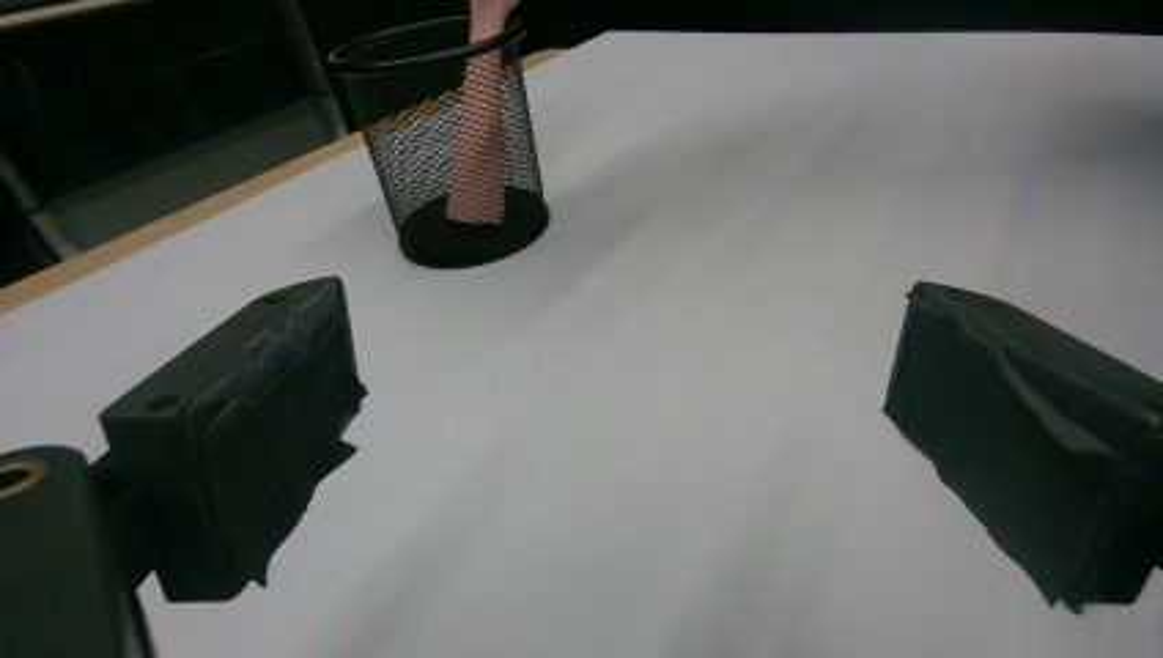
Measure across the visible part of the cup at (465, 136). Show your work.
Real span ≈ 7.6 cm
Edges: (374, 167), (528, 116)
Span in pixels = sqrt((528 - 374)^2 + (167 - 116)^2) = 162 px
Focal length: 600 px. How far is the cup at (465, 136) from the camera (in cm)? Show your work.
Depth = focal length * real span / span in pixels = 600 * 7.6 / 162 = 28.1 cm
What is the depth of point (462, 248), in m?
0.29
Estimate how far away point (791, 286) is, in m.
0.25
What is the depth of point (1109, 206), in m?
0.27
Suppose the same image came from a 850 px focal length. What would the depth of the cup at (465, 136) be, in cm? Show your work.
Depth = focal length * real span / span in pixels = 850 * 7.6 / 162 = 39.9 cm
